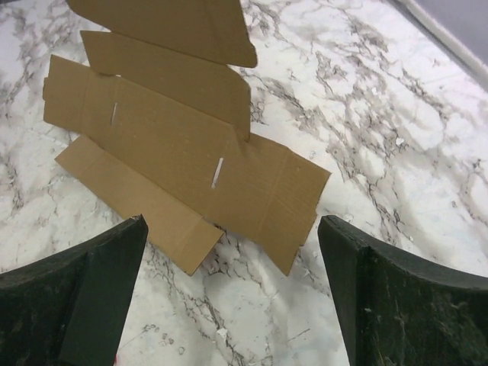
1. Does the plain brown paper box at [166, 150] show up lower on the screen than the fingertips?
No.
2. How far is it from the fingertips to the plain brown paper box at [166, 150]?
Roughly 17.6 cm.
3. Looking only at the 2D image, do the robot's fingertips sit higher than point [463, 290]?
Yes.
